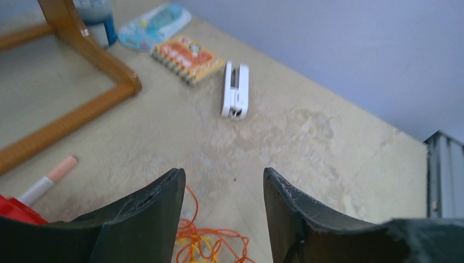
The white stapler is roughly 3.7 centimeters across.
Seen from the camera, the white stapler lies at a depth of 35.0 centimeters.
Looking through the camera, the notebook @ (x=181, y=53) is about 40.0 centimeters away.
